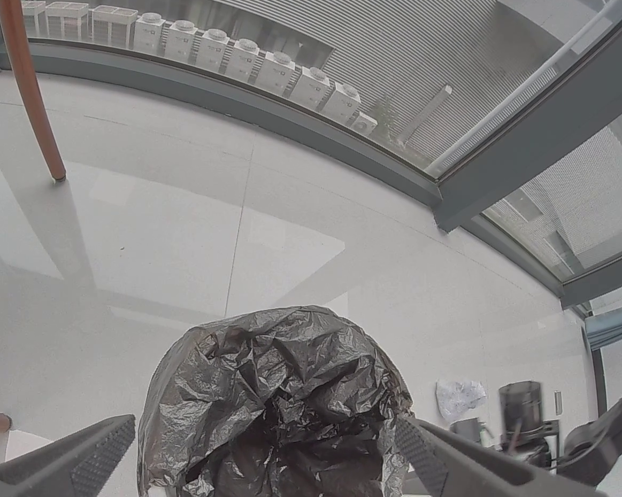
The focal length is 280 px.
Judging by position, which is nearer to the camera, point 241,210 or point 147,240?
point 147,240

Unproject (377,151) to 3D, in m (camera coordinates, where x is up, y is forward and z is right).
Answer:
(0.280, 0.799, 0.196)

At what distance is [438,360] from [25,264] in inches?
33.24

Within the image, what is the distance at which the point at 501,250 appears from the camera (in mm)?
1153

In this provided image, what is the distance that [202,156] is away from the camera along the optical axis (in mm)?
535

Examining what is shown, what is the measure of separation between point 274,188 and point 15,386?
58.0 cm

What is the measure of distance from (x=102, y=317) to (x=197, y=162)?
1.147 ft

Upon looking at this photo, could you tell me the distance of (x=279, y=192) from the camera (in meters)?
0.59

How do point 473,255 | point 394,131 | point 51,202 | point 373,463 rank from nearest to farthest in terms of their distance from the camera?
point 373,463 < point 51,202 < point 394,131 < point 473,255

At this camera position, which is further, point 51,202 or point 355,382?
point 51,202

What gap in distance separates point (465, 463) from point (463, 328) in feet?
2.60

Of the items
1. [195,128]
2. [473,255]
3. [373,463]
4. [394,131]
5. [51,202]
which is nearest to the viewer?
[373,463]

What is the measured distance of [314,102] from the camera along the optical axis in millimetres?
679

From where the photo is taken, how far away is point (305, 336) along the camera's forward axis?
0.680ft

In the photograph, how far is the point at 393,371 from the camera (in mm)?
237

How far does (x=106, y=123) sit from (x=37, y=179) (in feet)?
0.62

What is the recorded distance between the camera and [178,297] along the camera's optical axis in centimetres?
38.5

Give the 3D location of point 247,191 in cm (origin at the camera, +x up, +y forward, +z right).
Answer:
(11.6, 54.9, -12.5)

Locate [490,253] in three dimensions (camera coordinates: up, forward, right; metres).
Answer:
(-0.005, 1.084, 0.749)

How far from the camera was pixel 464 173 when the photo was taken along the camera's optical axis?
0.81 meters

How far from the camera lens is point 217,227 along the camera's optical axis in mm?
476

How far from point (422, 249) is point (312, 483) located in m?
0.69
